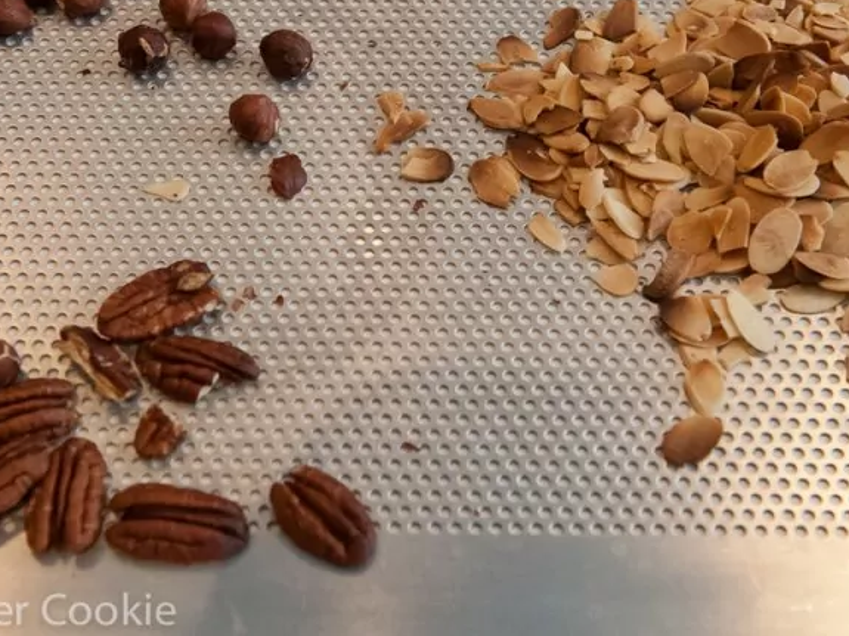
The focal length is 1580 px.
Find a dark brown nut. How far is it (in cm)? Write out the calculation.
Position in the image: (176, 526)
Edges: (111, 524), (247, 531)
Apparent size = sqrt((247 - 111)^2 + (531 - 524)^2) = 136 px
Real size ≈ 3.1 cm
Depth = focal length * real size / apparent size = 1580 * 3.1 / 136 = 36.0 cm
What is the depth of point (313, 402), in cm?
38.3
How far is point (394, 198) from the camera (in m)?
0.422
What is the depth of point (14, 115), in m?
0.435
